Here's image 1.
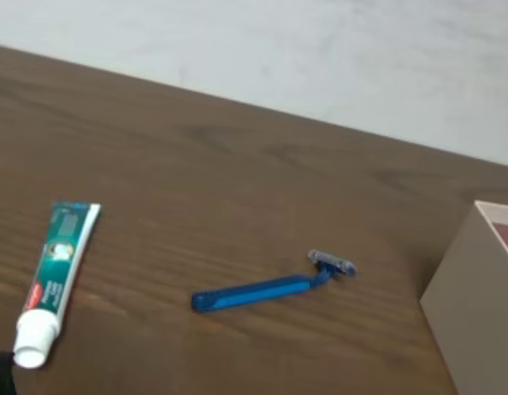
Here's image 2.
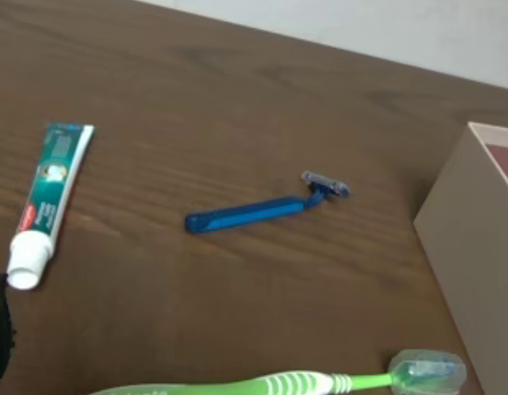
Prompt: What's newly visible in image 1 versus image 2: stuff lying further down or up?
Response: up

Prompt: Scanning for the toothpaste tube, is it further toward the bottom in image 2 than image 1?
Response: no

